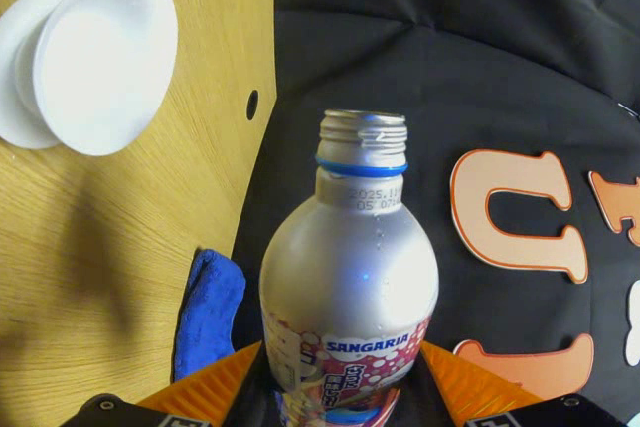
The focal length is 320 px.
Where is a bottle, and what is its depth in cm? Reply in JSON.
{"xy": [348, 279], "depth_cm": 8.2}
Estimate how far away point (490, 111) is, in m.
0.648
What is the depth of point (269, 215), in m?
0.550
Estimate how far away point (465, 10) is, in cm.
59.7
